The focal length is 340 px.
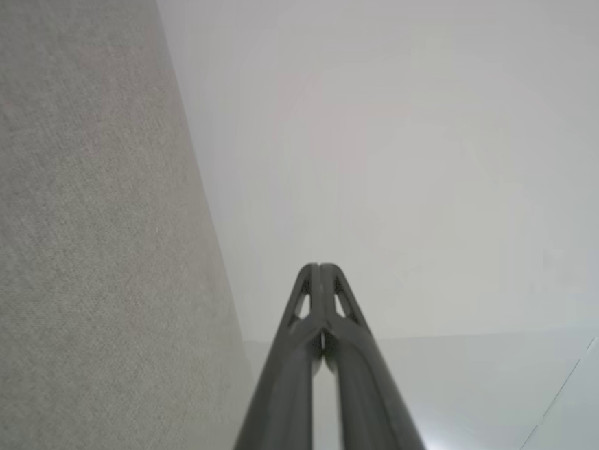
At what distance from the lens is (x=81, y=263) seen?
18.4 cm

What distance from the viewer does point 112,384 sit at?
19.9 centimetres

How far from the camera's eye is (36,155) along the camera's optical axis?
0.536ft

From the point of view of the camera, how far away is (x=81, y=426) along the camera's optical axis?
7.00 inches

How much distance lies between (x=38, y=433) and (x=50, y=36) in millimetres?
193

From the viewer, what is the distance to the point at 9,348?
0.480 ft

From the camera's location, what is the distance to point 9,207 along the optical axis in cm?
15.0

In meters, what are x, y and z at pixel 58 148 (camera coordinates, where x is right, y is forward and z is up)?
(-0.122, 0.175, 0.039)

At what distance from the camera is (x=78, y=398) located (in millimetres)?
177

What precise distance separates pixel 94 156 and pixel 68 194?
2.9 cm

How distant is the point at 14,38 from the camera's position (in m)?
0.154

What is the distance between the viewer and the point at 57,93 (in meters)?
0.177

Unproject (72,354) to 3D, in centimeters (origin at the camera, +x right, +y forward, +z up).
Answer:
(-11.5, 17.6, -6.6)

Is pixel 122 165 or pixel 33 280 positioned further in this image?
pixel 122 165

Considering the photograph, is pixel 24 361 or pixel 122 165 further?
pixel 122 165

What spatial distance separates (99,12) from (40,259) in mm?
155

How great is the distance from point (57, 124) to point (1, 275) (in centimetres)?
7.8

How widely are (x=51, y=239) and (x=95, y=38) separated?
0.408 feet

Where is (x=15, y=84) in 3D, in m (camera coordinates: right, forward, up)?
(-0.129, 0.155, 0.064)

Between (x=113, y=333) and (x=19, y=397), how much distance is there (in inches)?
2.22
